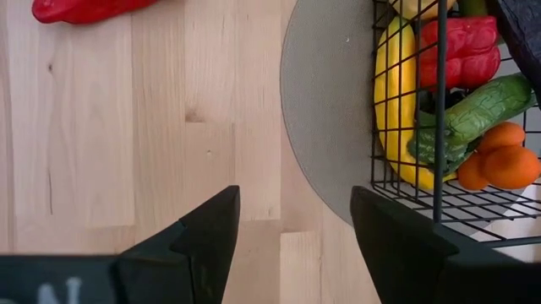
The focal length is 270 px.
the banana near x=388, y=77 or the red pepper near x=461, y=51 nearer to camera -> The red pepper is the nearer one.
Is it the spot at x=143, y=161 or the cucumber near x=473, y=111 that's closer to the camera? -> The nearer one is the cucumber near x=473, y=111.
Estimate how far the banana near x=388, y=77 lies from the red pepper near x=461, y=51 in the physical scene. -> 0.062 m or so.
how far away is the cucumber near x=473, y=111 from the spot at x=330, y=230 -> It's about 0.175 m.
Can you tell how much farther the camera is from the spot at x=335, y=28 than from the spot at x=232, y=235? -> Something like 0.197 m.
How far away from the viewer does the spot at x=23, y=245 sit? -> Around 0.236 m.
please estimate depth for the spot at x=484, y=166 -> I'd estimate 0.280 m.
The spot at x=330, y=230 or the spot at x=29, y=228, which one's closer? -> The spot at x=29, y=228 is nearer the lens.
